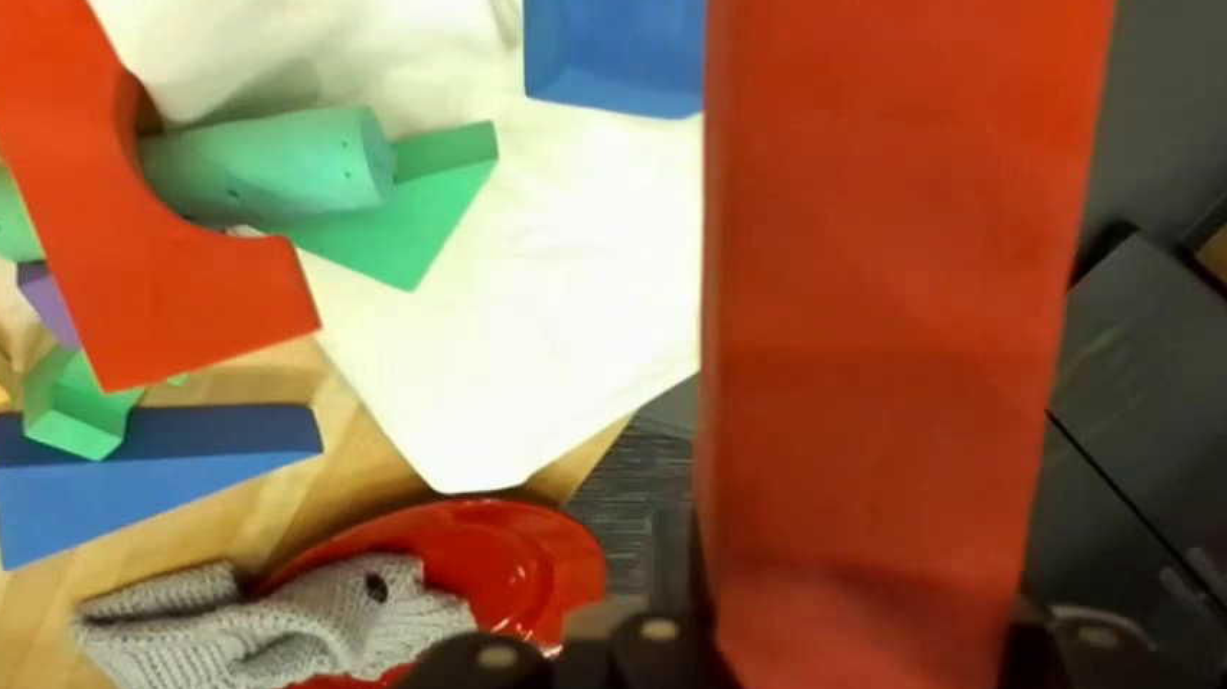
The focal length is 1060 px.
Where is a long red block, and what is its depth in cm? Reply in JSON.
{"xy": [896, 310], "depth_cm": 11.5}
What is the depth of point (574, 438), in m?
0.59
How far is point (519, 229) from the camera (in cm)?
49.3
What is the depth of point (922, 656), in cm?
13.1
